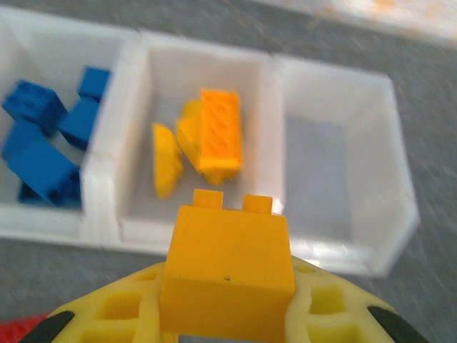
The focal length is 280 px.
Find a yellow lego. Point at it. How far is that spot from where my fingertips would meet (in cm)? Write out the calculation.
Where the fingertips would meet: at (228, 276), depth ~ 9.4 cm
Yellow lego: at (167, 168), depth ~ 24.6 cm
Forward = object depth - fingertip depth = 24.6 - 9.4 = 15.2 cm
Right of the fingertips ~ -5.1 cm
Down from the fingertips ~ -3.8 cm
Straight-line distance = sqrt(forward**2 + right**2 + down**2) = sqrt(15.2**2 + (-5.1)**2 + (-3.8)**2) = 16.5 cm
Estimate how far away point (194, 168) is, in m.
0.284
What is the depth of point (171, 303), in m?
0.068
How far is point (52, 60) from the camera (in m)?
0.271
